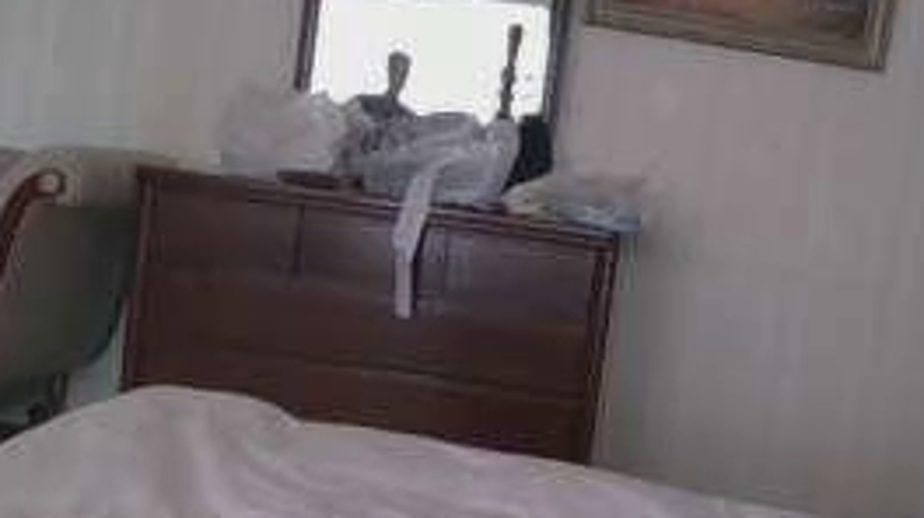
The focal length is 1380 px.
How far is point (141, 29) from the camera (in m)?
3.742
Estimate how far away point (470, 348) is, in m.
3.302
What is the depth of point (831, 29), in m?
3.658
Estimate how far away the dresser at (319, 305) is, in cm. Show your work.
Real span ≈ 115.2 cm
Endpoints: (133, 279), (604, 346)
Span in pixels = √((604 − 133)² + (346 − 279)²) = 476 px
Distance = focal length × real span / span in pixels = 1380 × 115.2 / 476 = 334.0 cm
